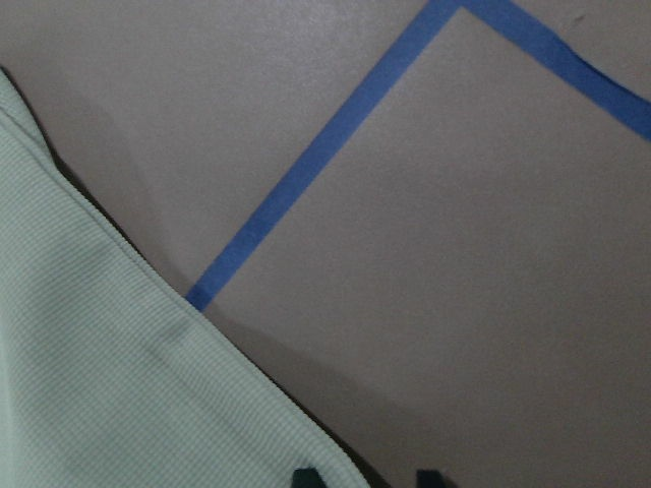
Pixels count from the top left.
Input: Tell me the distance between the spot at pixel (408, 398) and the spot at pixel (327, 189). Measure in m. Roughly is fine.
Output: 0.08
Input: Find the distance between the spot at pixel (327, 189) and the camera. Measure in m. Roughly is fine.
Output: 0.17
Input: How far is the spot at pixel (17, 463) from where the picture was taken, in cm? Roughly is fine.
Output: 18
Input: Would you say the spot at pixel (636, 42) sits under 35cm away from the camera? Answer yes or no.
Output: yes
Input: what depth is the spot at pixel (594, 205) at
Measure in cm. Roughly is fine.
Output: 15
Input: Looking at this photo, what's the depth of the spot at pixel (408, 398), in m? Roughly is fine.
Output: 0.16
